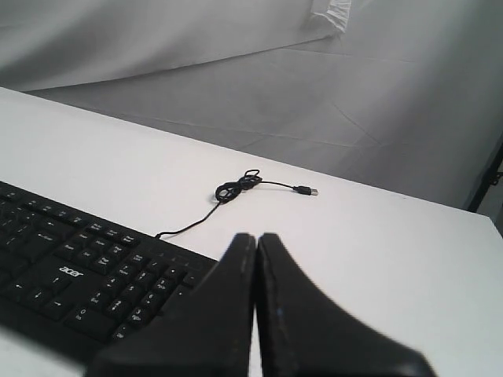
The approach depth from the fingertips to the keyboard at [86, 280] is about 0.164 m.
From the hand's current position, the keyboard is to the left.
